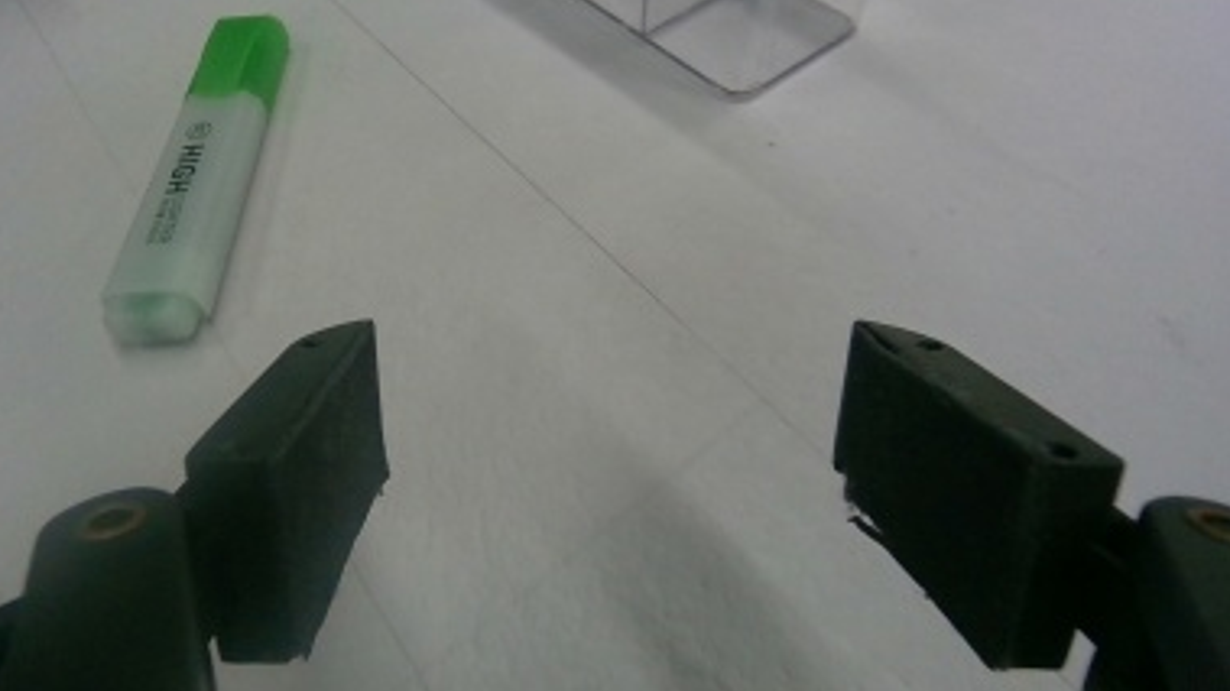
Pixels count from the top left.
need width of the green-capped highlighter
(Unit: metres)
0.024

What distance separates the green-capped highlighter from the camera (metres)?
0.176

